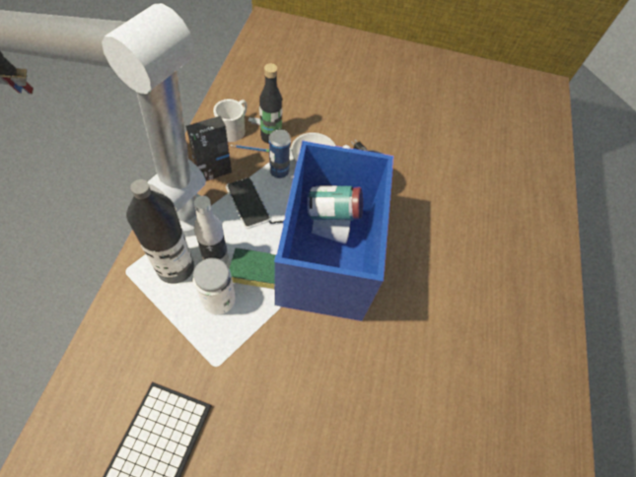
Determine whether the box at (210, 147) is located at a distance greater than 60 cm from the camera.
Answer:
yep
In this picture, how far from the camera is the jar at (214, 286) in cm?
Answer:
84.7
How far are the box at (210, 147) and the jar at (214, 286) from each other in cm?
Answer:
37.2
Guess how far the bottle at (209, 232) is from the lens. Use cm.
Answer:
88.4
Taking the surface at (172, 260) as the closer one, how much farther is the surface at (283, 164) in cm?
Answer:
21.4
